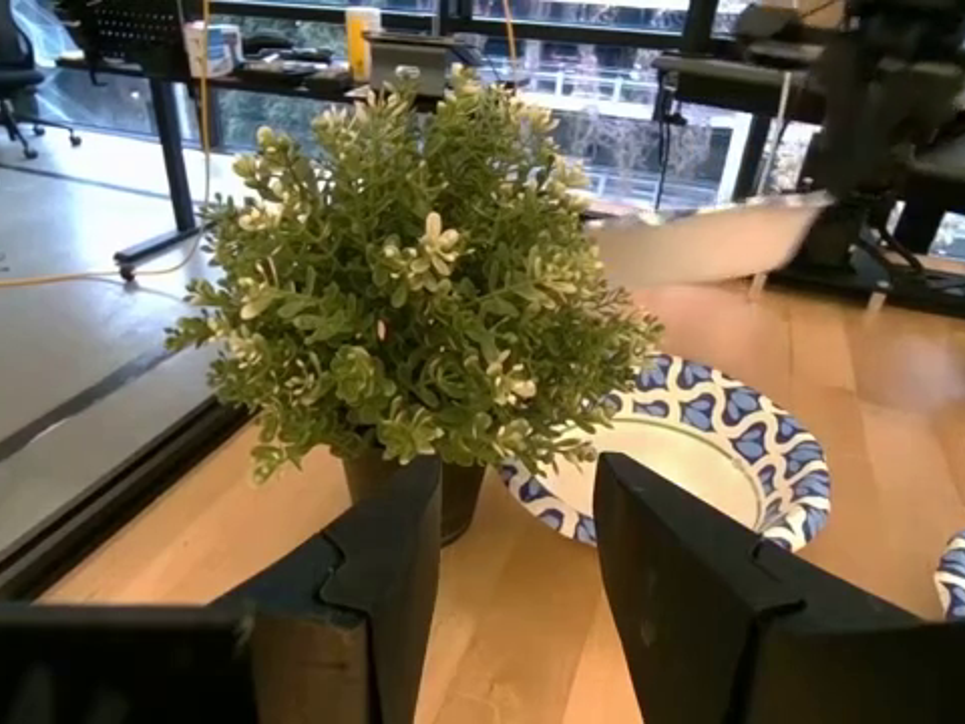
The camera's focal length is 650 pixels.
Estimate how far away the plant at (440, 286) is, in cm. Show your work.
Real size ≈ 15.8 cm
Endpoints: (222, 402), (579, 213)
Size in pixels = √((579 - 222)² + (402 - 213)²) = 404 px
Distance from the camera = focal length × real size / size in pixels = 650 × 15.8 / 404 = 25.4 cm
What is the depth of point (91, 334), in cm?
210.3
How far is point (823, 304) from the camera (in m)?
0.62
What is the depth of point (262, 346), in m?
0.24
